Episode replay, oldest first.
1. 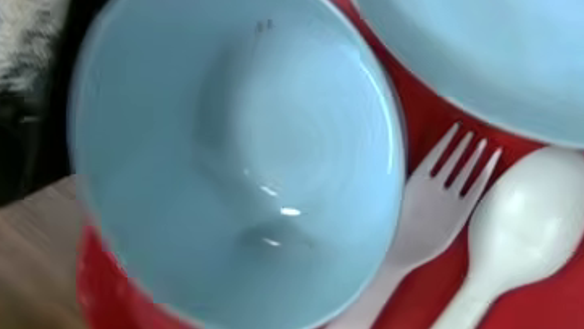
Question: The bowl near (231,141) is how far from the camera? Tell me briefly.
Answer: 9in from the camera.

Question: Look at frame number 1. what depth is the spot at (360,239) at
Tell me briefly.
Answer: Looks like 7in.

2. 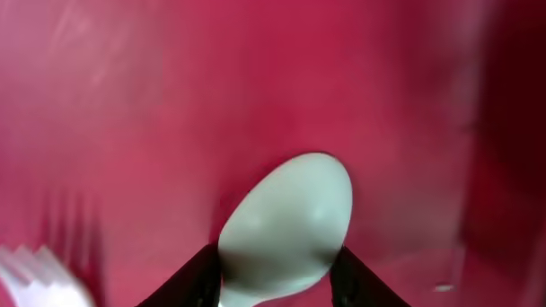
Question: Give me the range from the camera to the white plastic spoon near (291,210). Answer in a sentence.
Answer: The camera is 3in from the white plastic spoon near (291,210).

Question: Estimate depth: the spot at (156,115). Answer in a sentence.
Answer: That's 3in.

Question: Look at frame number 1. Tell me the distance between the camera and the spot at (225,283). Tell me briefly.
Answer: Roughly 8in from the viewpoint.

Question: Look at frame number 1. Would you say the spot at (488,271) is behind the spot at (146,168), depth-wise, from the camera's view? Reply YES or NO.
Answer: NO

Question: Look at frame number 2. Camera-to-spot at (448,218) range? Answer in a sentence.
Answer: I'd say 4in.

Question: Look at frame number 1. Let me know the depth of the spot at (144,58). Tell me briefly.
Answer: 8in from the camera.

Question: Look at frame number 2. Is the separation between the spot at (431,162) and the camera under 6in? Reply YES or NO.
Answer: YES

